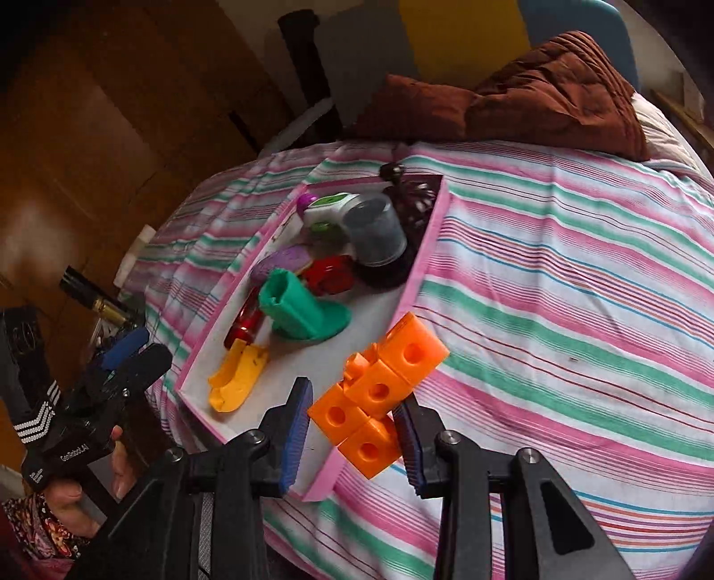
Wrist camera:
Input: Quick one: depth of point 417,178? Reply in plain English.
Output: Its depth is about 252 mm.
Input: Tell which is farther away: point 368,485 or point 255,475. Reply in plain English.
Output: That would be point 368,485.
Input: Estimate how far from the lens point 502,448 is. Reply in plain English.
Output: It's about 136 mm away.
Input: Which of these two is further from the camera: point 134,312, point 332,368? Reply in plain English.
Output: Point 134,312, I'd say.
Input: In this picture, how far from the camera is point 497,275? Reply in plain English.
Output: 201 mm.
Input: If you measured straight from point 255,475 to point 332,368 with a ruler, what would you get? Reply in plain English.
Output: Best guess: 146 mm.
